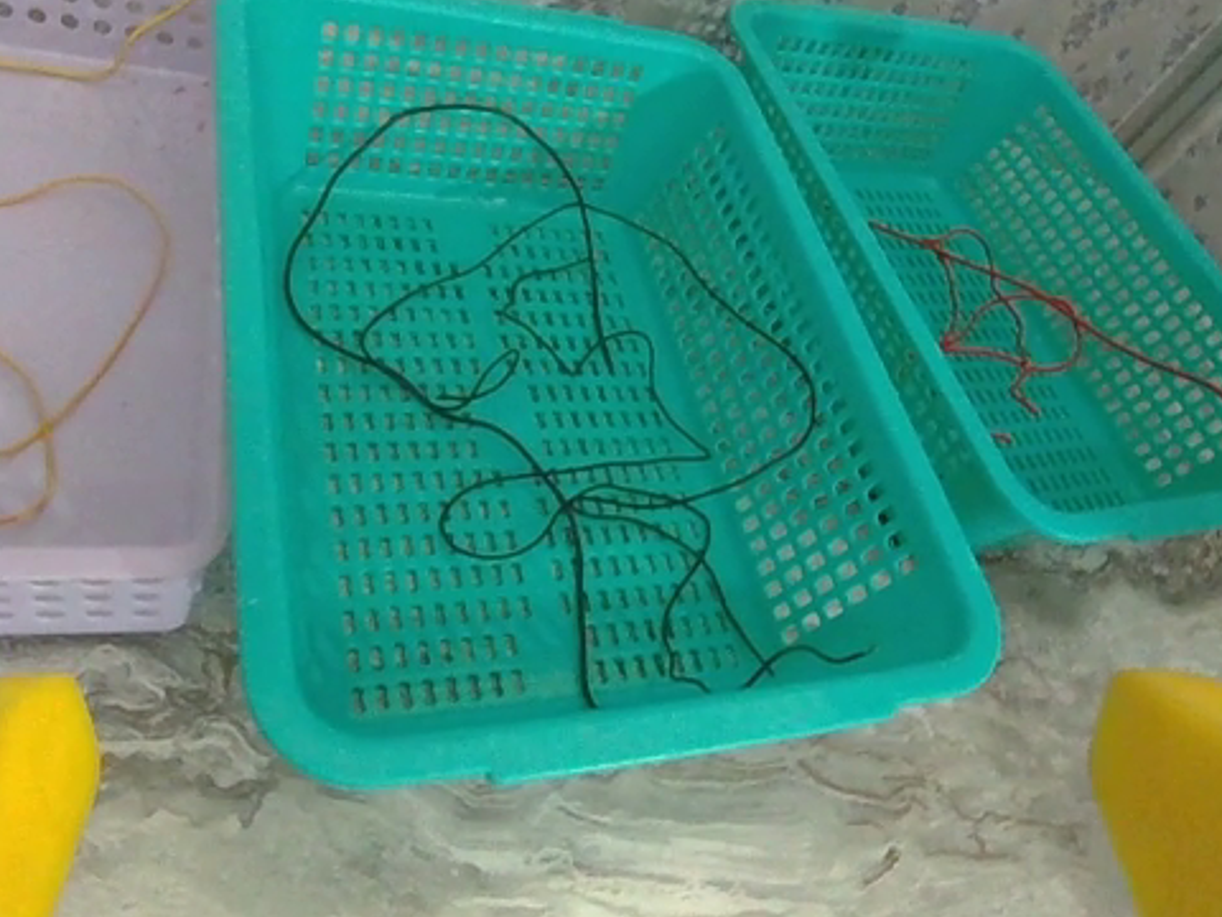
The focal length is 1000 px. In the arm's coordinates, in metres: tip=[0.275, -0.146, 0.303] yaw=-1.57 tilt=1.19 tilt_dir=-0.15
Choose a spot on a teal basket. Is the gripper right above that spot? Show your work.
Teal basket: pixel (406, 663)
Where the gripper would land: below the picture
Gap right in the picture ≈ 0.029 m
Gap up in the picture ≈ 0.127 m
Picture right, in the arm's axes = (cos(yaw), sin(yaw)) = (cos(-1.57), sin(-1.57)) = (0.001, -1.000)
Picture up, in the arm's axes = (-sin(yaw), cos(yaw)) = (1.000, 0.001)
Move = gap right × picture right + gap up × picture up = 0.029 × (0.001, -1.000) + 0.127 × (1.000, 0.001) = (0.127, -0.029) m
Target = tip + move = (0.275, -0.146) + (0.127, -0.029) = (0.402, -0.175) m
Distance to move = √(0.127² + (-0.029)²) = 0.130 m
Lined up (within 0.02 m)? 0.130 ≥ 0.02, so no
